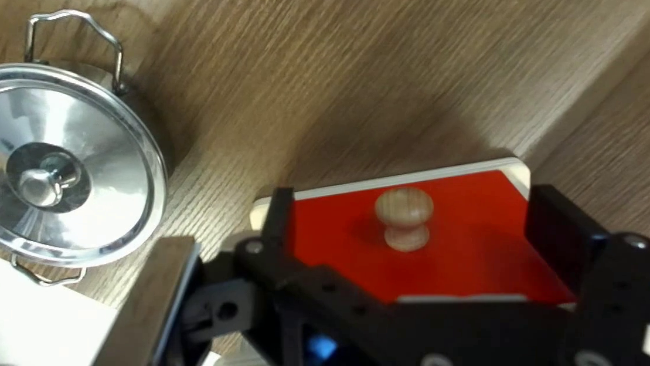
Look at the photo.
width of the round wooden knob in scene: 0.8 inches.
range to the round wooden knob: 7.0 inches.
